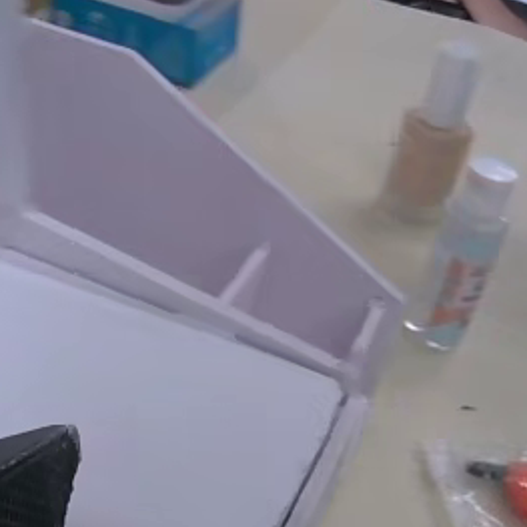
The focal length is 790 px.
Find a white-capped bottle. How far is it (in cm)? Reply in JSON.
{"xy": [473, 229], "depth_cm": 36.4}
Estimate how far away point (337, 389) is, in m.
0.22
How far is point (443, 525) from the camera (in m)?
0.34
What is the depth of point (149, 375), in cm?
21.1
